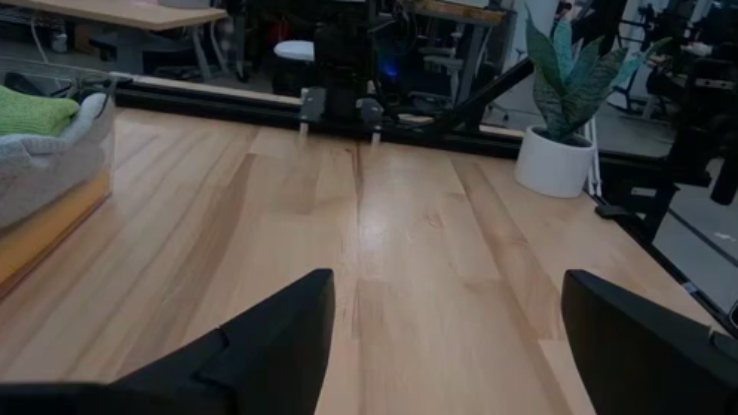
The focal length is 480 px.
Input: Which is farther out, the spot at (609, 258) or the spot at (224, 338)?
Output: Between the spot at (609, 258) and the spot at (224, 338), the one lying at greater depth is the spot at (609, 258).
Input: The spot at (147, 191): less than 100 cm from camera? Yes or no?
Output: Yes.
Input: Is the spot at (60, 133) in front of the spot at (88, 375), as seen from the camera? Yes or no?
Output: No.
Input: Find the distance between the spot at (695, 348) and the camera. Roughly is fine.
Output: Along the camera's viewing axis, the spot at (695, 348) is 6 cm out.
Input: Let me know the depth of the spot at (155, 195). Roughly is fine.
Output: Along the camera's viewing axis, the spot at (155, 195) is 47 cm out.
Input: how far the spot at (88, 375) from the spot at (695, 348)
Roughly is fine.
Output: Measured point to point, the spot at (88, 375) and the spot at (695, 348) are 31 cm apart.
